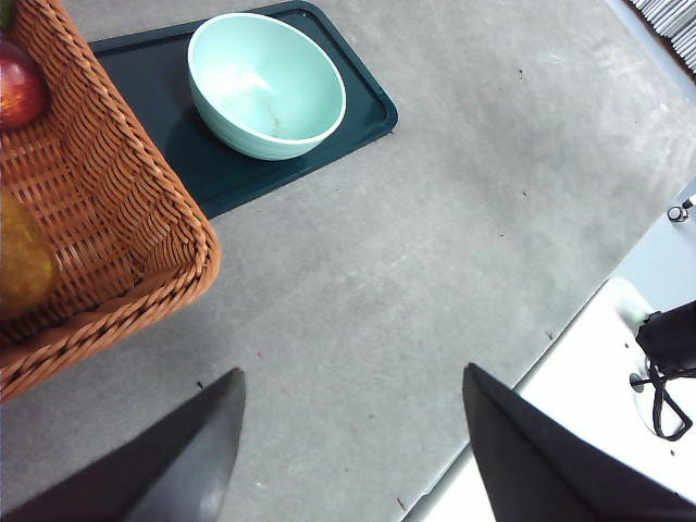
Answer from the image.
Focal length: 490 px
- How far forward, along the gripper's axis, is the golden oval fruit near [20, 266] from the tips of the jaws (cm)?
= 9.2
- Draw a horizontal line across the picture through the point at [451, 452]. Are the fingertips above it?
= yes
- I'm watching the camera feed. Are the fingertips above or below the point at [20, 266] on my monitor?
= below
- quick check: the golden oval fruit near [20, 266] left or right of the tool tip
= left
